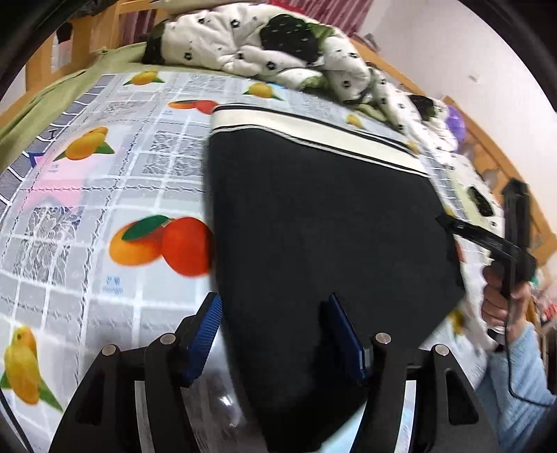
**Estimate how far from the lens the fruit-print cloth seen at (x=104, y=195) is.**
0.145 meters

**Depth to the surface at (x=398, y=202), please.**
0.206 meters

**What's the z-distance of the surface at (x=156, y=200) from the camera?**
0.162 meters

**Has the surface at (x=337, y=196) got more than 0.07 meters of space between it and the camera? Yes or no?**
yes

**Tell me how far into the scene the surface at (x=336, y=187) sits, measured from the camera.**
0.181 meters

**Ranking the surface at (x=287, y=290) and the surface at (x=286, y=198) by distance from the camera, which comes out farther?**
the surface at (x=286, y=198)

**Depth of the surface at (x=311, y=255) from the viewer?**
0.140 meters

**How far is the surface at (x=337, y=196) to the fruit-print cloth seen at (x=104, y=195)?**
0.209 meters

